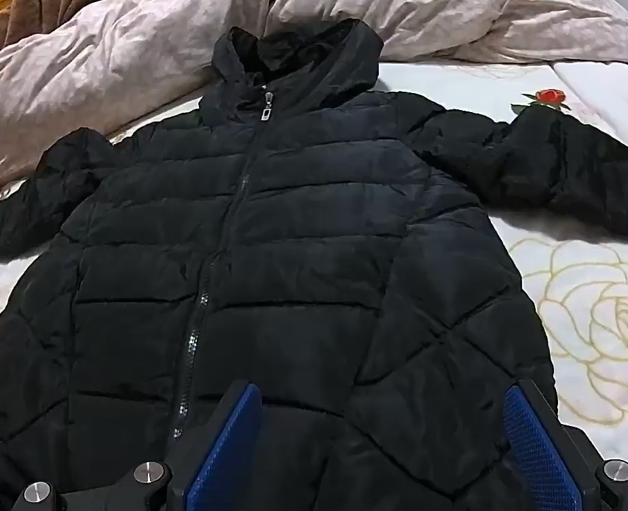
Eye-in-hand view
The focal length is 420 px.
* **pixel [49, 410] camera depth (inches):** 10.8
* **closest between pixel [487, 331] and pixel [314, 4]:** pixel [487, 331]
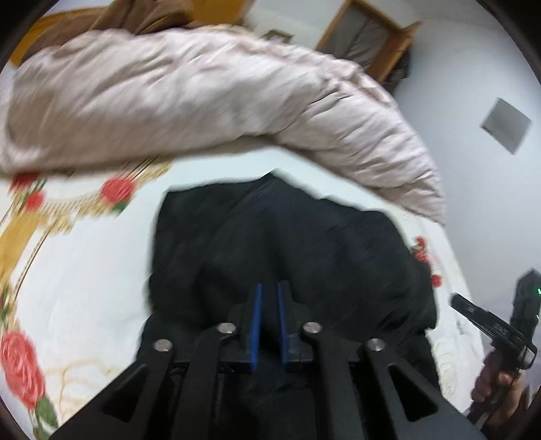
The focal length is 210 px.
* **pixel [340, 241] camera depth (inches):** 6.6
* **closest between pixel [200, 94] and pixel [188, 311]:** pixel [188, 311]
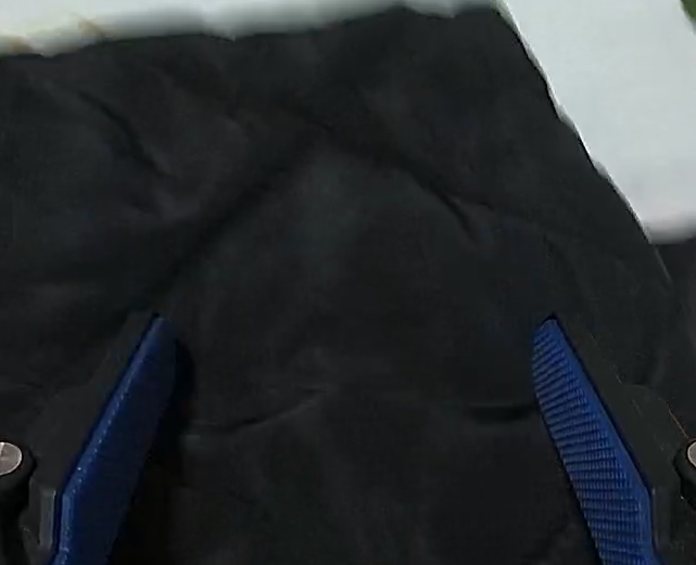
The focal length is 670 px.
* **pixel [395, 439] camera depth (inches):** 4.8
* **closest between pixel [42, 508] and pixel [666, 164]:** pixel [42, 508]
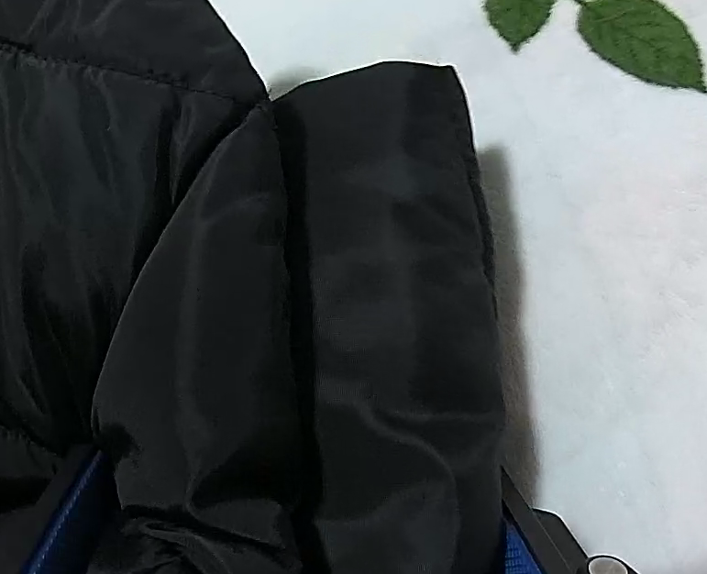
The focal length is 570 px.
* **pixel [428, 83] camera depth (inches):** 4.7
